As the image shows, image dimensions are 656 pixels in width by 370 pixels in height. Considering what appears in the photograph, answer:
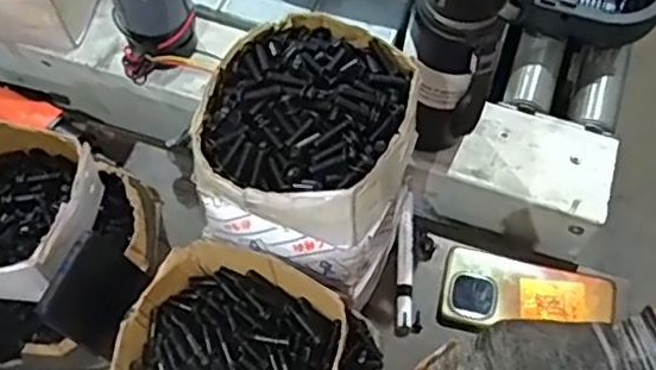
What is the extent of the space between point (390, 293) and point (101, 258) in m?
0.274

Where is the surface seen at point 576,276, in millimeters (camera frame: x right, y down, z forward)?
(245, 90, 708)

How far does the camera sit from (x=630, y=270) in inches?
58.28

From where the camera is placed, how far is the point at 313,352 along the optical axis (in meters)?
0.562

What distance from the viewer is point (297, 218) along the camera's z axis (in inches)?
19.82

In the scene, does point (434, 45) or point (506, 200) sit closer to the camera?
point (434, 45)

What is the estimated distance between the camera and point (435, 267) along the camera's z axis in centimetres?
72.3

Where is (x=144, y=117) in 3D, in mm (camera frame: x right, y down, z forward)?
(-207, -76, 816)

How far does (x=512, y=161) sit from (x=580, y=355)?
328 millimetres

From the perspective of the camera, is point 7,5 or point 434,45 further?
point 7,5

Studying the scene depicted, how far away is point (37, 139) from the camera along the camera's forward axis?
64.5 centimetres

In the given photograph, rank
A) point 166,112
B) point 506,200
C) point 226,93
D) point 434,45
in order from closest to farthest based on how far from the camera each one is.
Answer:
point 226,93 < point 434,45 < point 506,200 < point 166,112

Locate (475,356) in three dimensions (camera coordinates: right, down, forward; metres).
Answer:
(0.088, 0.101, 0.426)

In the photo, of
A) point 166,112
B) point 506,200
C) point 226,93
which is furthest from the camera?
point 166,112

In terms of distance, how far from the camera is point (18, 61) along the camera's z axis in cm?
78.8

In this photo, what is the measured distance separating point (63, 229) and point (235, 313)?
0.520 feet

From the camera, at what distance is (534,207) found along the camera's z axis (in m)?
0.696

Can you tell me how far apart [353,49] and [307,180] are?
0.377 feet

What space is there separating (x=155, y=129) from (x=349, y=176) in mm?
415

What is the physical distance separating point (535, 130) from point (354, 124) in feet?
0.991

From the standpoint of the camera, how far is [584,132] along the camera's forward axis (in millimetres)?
731

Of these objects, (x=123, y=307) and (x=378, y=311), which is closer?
(x=123, y=307)

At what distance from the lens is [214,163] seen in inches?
19.17
